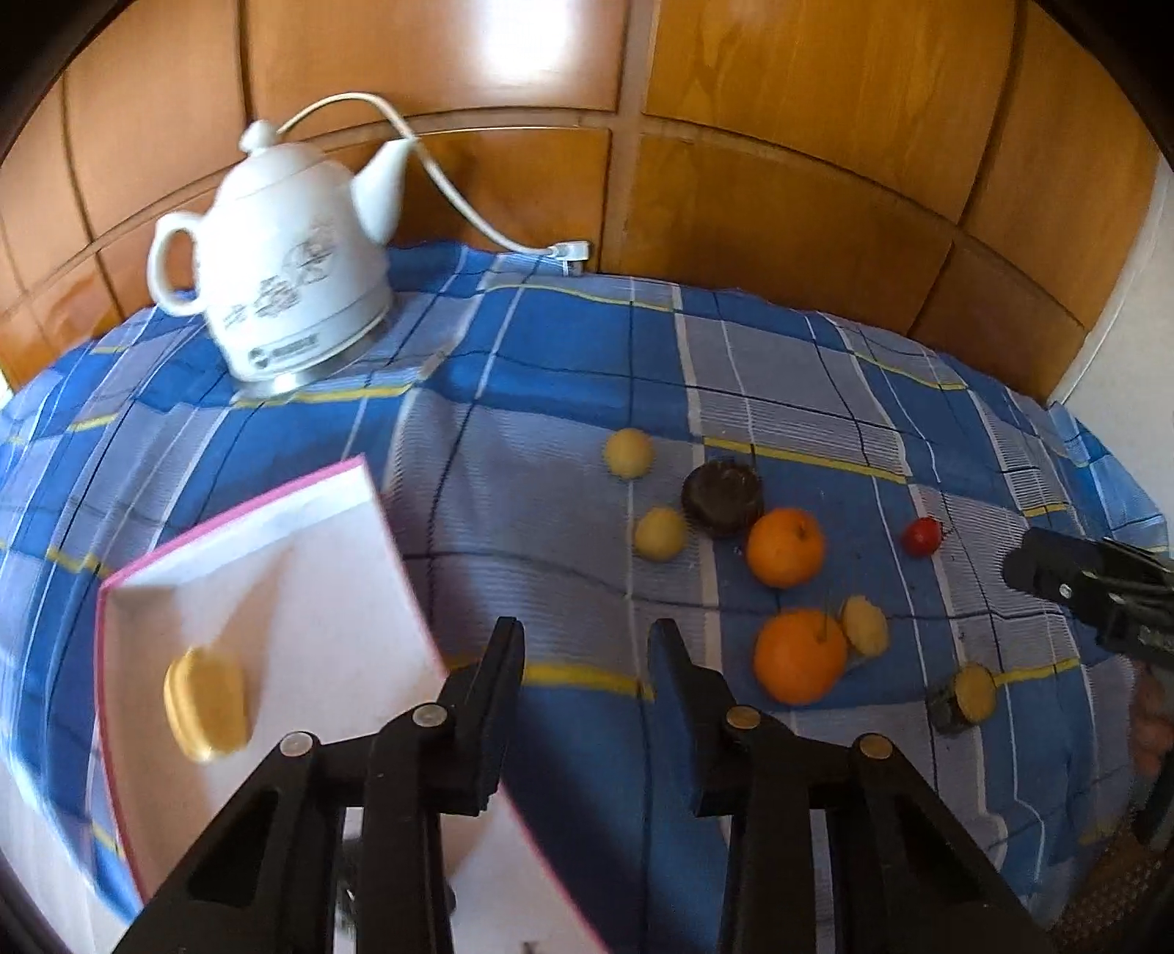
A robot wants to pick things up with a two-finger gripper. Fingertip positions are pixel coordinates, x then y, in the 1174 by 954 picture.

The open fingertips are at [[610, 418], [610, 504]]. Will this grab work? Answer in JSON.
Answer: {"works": true}

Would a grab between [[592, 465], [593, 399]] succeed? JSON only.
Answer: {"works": false, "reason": "slips"}

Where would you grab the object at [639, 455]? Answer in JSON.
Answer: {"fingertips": [[583, 459], [668, 457]]}

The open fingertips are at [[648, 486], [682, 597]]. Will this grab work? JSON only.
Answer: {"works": true}

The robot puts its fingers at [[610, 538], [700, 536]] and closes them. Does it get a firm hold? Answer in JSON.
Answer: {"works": true}

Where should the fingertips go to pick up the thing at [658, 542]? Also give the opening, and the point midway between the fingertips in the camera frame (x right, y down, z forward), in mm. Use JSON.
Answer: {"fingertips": [[653, 503], [661, 577]], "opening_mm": 41, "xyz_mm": [35, 13, 213]}

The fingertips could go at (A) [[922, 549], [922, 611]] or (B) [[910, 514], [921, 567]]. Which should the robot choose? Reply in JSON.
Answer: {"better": "B", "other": "finger_hits_object"}

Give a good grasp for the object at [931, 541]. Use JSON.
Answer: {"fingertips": [[916, 516], [925, 568]]}

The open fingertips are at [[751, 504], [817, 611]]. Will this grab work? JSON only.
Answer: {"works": false, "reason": "blocked"}

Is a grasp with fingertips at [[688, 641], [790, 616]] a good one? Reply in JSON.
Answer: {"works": false, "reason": "misses"}

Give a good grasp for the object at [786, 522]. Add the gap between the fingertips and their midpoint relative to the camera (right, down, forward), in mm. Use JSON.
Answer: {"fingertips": [[710, 539], [837, 575]], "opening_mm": 73, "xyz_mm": [97, 23, 209]}

